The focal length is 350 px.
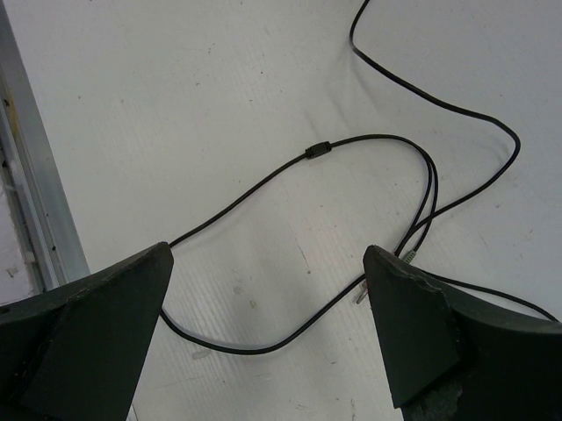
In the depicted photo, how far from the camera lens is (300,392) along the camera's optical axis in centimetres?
24.1

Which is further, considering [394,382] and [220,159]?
[220,159]

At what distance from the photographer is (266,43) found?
0.300 meters

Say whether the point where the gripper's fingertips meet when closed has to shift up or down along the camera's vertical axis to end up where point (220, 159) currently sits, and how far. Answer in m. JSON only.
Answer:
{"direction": "up", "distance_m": 0.062}

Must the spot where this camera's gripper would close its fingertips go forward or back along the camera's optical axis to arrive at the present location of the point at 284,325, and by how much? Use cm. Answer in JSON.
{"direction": "forward", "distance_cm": 10.1}

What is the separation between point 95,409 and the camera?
91 mm

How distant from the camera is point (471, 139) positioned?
0.279 m

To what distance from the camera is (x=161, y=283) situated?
0.139 m

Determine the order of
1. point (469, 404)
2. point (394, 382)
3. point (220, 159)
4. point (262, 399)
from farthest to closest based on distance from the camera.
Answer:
1. point (220, 159)
2. point (262, 399)
3. point (394, 382)
4. point (469, 404)

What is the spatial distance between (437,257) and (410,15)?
216 millimetres

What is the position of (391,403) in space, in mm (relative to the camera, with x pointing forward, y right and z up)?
(239, 77, -131)

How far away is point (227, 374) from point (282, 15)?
0.994 ft

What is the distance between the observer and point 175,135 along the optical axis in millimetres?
284

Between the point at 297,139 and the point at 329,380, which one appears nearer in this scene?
the point at 329,380

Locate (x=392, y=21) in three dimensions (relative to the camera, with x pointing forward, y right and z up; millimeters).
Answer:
(303, 99, 173)

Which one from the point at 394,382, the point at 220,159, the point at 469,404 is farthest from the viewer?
the point at 220,159

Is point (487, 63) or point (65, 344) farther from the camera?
point (487, 63)

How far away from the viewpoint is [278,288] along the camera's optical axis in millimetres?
256

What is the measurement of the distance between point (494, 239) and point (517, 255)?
2.0 centimetres

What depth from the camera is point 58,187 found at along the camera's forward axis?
0.276 m

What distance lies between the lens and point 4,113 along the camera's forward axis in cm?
29.0

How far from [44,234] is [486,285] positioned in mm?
343

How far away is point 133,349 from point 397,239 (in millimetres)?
205

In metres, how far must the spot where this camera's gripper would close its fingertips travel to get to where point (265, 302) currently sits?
0.115

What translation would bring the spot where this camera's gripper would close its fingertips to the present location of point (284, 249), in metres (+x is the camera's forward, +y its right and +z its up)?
(0.113, 0.009, -0.009)

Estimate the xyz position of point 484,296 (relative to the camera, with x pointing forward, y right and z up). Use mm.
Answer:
(254, 151, -60)

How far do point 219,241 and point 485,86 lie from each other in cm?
25.7
